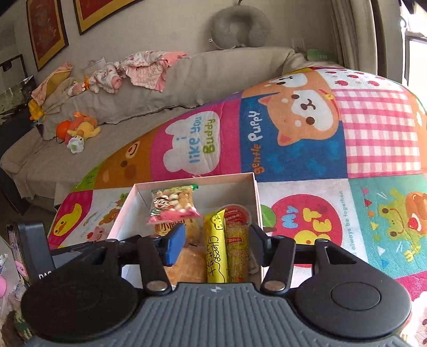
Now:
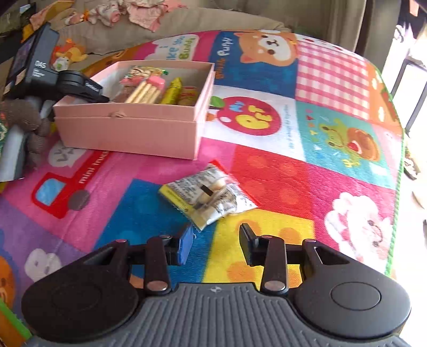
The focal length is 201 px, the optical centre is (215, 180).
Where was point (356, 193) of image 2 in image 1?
[417, 294]
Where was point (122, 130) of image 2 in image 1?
hidden
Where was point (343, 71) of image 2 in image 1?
[389, 118]
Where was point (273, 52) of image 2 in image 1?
[312, 120]
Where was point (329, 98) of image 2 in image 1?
[382, 162]
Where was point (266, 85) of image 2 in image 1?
[314, 169]
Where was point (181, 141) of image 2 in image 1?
hidden
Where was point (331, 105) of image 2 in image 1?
[384, 170]
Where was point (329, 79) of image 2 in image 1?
[378, 136]
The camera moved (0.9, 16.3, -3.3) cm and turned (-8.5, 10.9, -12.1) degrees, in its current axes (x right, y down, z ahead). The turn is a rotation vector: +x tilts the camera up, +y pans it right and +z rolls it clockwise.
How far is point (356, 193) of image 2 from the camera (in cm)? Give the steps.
In image 1: (417, 294)
Lens distortion: too large to triangulate
Depth ≈ 22.7 cm
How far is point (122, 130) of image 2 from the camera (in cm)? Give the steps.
In image 1: hidden, so can't triangulate
Depth ≈ 20.6 cm
